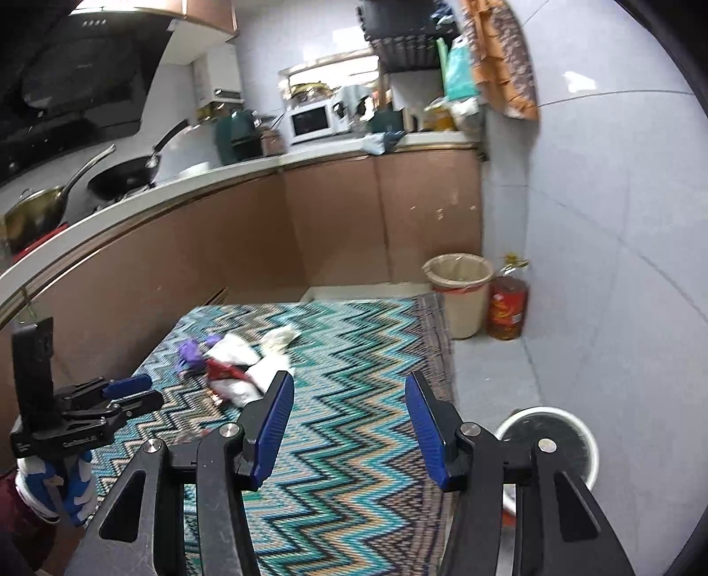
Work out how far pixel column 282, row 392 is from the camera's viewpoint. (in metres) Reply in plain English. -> Measured from the camera, pixel column 282, row 392 is 0.100 m away.
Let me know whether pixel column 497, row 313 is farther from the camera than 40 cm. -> yes
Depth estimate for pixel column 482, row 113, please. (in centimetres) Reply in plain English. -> The z-distance from the camera to pixel column 482, row 113 is 70.0 cm.
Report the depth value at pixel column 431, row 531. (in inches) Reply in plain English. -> The z-distance from the camera to pixel column 431, row 531 is 6.8 in.
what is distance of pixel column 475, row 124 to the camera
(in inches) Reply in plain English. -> The distance between the lens and pixel column 475, row 124 is 29.8 in.
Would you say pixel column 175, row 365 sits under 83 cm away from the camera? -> yes
